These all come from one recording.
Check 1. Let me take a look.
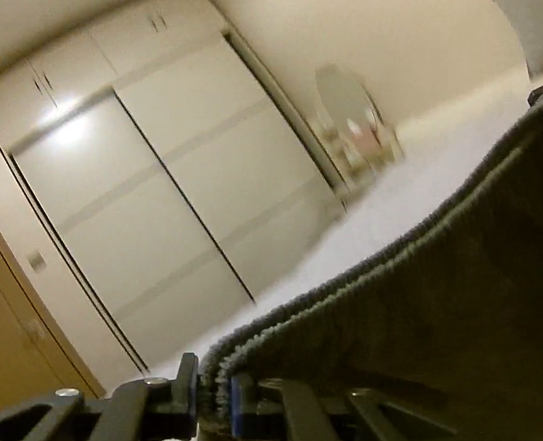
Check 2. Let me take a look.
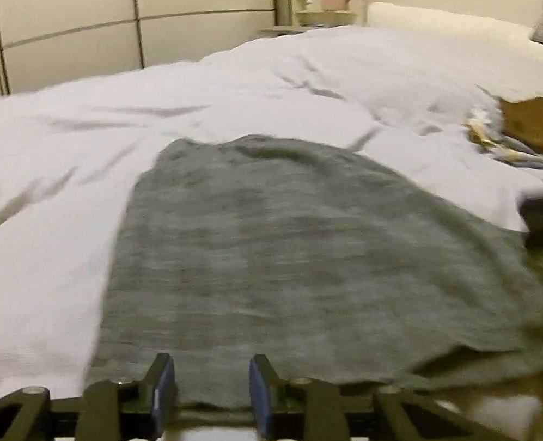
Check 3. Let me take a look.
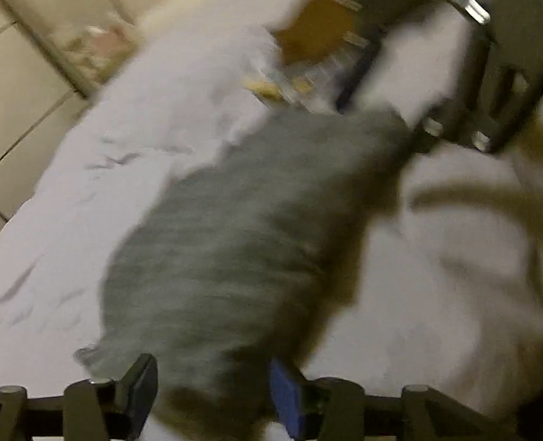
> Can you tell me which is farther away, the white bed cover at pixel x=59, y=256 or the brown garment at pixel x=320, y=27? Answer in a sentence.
Out of the white bed cover at pixel x=59, y=256 and the brown garment at pixel x=320, y=27, the one further from the camera is the white bed cover.
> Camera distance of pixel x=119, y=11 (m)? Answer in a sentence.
In camera coordinates, pixel x=119, y=11 has a depth of 1.67 m.
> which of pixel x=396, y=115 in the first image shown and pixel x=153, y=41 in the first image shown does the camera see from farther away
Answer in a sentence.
Of pixel x=396, y=115 in the first image shown and pixel x=153, y=41 in the first image shown, the one with the larger depth is pixel x=153, y=41 in the first image shown.
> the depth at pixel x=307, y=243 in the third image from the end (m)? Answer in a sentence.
Measured from the camera, pixel x=307, y=243 in the third image from the end is 2.44 m away.
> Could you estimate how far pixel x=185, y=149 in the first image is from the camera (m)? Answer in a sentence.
Judging by eye, pixel x=185, y=149 in the first image is 2.29 m from the camera.
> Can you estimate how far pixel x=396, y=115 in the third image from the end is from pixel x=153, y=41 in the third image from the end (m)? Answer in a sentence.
Going straight from pixel x=153, y=41 in the third image from the end to pixel x=396, y=115 in the third image from the end covers 1.52 m.
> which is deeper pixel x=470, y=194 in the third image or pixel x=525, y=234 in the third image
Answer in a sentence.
Of pixel x=470, y=194 in the third image and pixel x=525, y=234 in the third image, the more distant from the viewpoint is pixel x=470, y=194 in the third image.
